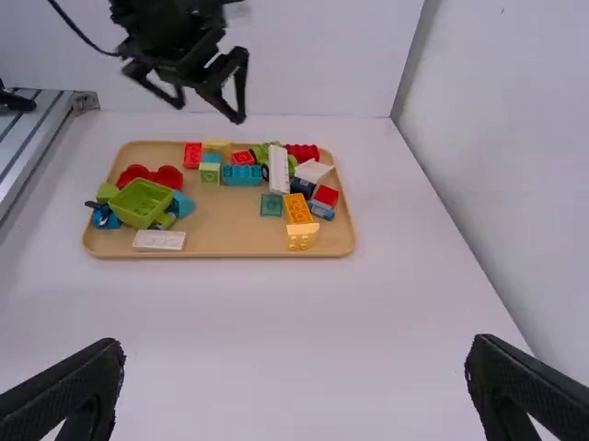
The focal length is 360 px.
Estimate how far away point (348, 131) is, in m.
0.78
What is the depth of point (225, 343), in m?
0.41
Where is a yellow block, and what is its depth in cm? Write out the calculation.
Location: (304, 234)
Edges: (288, 238), (316, 236)
Apparent size = √((316 − 288)² + (238 − 236)²) = 28 px
True size ≈ 4.1 cm
Depth = focal length × true size / apparent size = 360 × 4.1 / 28 = 52.7 cm
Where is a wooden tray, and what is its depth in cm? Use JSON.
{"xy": [225, 227], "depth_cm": 53.3}
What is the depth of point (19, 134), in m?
0.59
